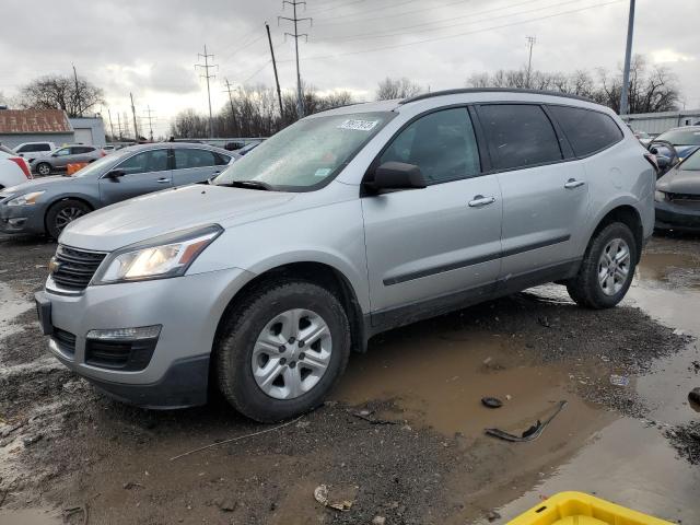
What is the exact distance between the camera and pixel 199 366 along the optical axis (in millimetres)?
2879

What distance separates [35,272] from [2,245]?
2747 millimetres

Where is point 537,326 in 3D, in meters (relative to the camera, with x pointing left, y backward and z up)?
(-1.54, -4.73, -0.52)

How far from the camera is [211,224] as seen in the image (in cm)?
296

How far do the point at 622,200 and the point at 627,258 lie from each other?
0.57 metres

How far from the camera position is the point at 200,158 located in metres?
9.87

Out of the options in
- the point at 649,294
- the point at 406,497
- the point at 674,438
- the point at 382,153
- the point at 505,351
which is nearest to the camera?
the point at 406,497

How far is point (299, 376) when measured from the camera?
3.19m

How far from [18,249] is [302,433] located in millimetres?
7723

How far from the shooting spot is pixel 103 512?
8.34 feet

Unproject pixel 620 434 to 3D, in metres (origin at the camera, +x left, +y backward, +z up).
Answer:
(-1.44, -3.07, -0.92)

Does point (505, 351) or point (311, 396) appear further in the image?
point (505, 351)

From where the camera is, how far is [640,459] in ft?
9.29

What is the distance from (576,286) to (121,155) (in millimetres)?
7459

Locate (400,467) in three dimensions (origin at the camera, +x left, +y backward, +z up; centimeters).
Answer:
(-25, -278, -99)

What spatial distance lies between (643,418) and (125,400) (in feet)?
9.27

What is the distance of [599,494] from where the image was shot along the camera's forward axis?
8.43 ft

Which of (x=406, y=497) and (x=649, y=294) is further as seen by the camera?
(x=649, y=294)

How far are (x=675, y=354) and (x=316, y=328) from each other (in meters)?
2.69

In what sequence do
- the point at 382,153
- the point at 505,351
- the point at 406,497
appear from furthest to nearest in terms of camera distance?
the point at 505,351
the point at 382,153
the point at 406,497

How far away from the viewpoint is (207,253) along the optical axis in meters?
2.84

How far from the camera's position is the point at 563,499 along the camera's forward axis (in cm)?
227

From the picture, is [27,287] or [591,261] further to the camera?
[27,287]
